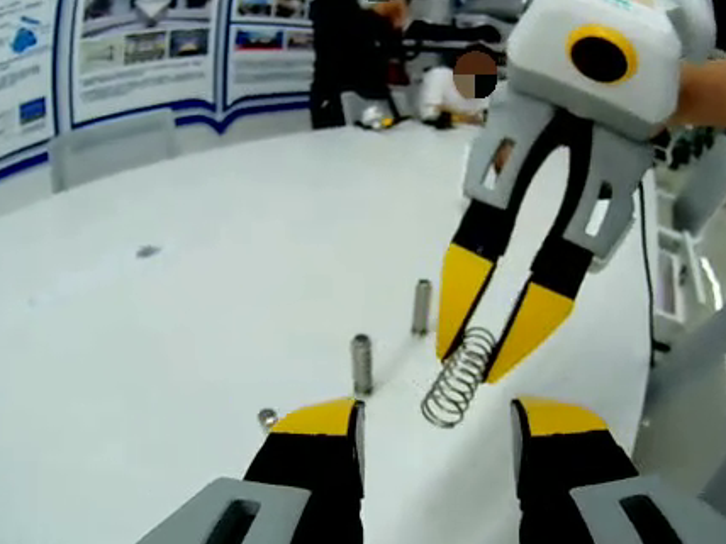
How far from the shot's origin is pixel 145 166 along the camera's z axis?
0.868 m

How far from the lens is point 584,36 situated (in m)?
0.085

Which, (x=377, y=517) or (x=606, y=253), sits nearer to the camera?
(x=606, y=253)

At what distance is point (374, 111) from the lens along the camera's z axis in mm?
1308

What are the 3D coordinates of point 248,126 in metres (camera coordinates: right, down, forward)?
(-0.811, -0.950, 2.219)

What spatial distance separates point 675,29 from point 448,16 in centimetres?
378.8

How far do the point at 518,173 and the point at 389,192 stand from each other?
1.839 feet

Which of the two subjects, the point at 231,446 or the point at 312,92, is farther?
the point at 312,92

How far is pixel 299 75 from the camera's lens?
90.24 inches

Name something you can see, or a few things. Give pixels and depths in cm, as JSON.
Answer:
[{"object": "bench", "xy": [136, 324], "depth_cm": 33.4}]

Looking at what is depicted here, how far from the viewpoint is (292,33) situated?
207.5 cm

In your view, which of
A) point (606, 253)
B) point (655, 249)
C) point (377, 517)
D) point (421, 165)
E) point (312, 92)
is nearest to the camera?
point (606, 253)

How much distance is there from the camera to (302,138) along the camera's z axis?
1.156 m

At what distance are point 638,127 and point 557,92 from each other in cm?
4.0

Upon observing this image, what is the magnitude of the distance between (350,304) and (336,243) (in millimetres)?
144

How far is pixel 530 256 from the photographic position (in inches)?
18.47

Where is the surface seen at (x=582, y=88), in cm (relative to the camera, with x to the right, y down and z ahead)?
(8.4, -7.2, 10.9)

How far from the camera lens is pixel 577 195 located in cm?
13.2
